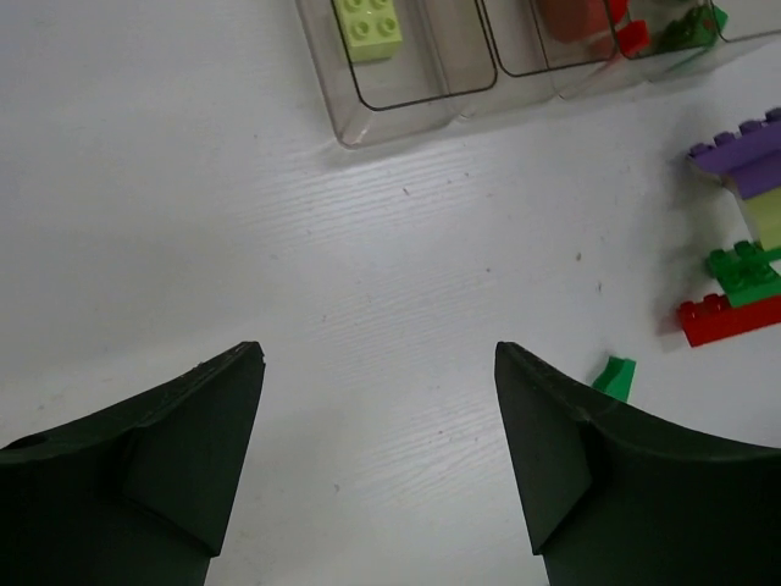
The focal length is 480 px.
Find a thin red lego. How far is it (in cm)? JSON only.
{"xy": [712, 320], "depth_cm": 32.0}
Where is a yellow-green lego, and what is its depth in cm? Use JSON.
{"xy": [370, 21], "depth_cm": 26.9}
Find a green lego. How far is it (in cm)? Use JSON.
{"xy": [614, 381], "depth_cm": 32.4}
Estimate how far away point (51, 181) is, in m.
0.24
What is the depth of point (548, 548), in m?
0.10
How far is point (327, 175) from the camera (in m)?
0.28
